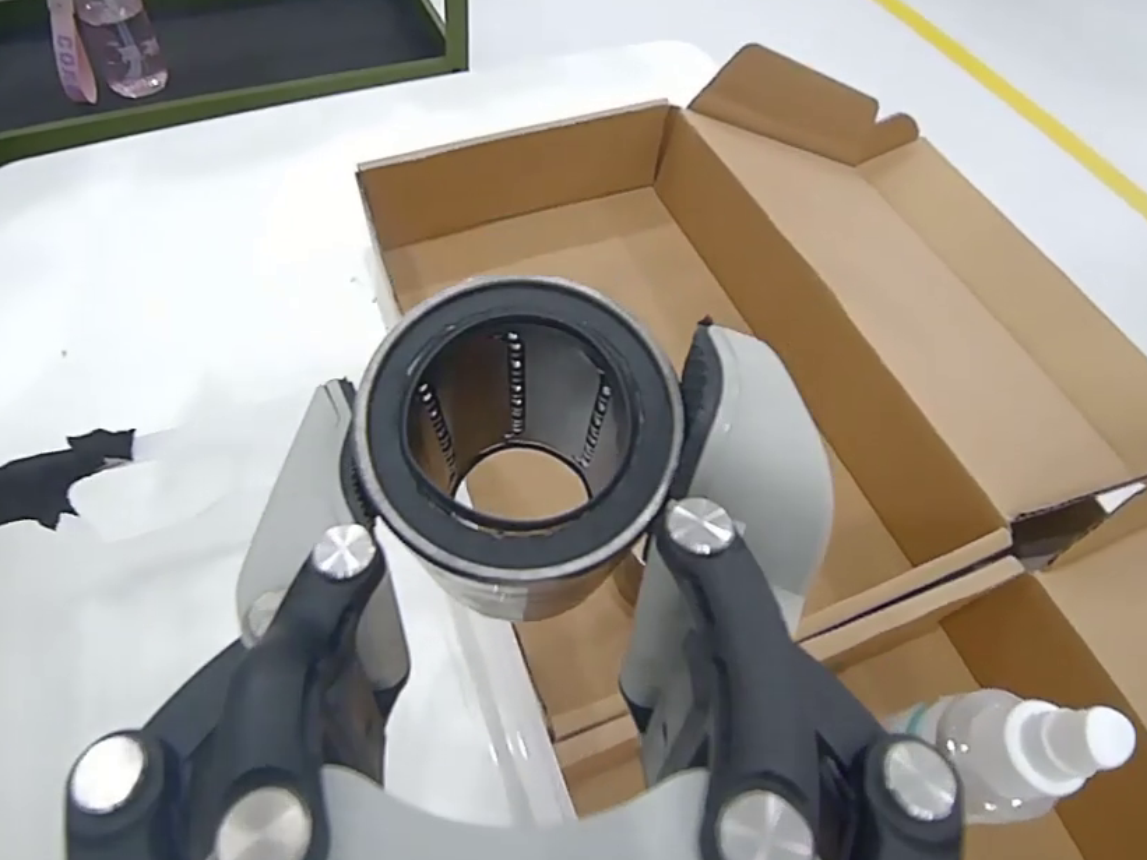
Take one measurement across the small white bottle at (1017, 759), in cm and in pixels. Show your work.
Physical size ≈ 4.0 cm
Endpoints: (1003, 691), (1030, 820)
Size in pixels = √((1030 − 1003)² + (820 − 691)²) = 132 px
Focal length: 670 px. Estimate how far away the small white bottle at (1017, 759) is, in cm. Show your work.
Depth = focal length × physical size ÷ size in pixels = 670 × 4.0 ÷ 132 = 20.3 cm
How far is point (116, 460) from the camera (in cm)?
25.3
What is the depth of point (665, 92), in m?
0.556
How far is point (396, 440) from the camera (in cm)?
10.7
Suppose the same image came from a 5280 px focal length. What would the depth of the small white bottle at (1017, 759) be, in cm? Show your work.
Depth = focal length × physical size ÷ size in pixels = 5280 × 4.0 ÷ 132 = 160.0 cm
